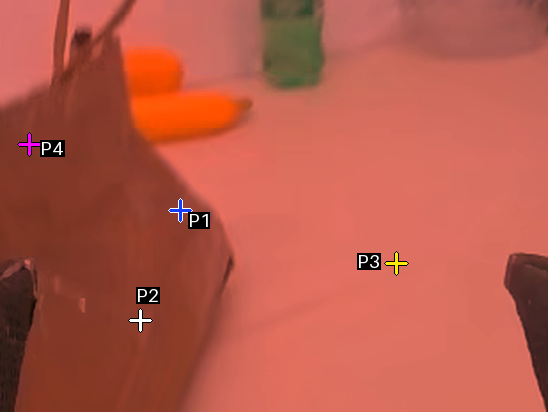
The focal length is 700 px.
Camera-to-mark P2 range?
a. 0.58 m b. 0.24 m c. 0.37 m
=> b.
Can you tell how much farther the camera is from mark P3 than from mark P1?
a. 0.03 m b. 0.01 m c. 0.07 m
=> c.
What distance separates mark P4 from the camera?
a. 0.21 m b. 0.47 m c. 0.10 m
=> a.
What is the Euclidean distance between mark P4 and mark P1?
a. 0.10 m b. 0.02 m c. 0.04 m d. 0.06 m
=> a.
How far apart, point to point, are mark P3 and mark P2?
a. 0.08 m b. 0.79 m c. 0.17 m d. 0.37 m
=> c.
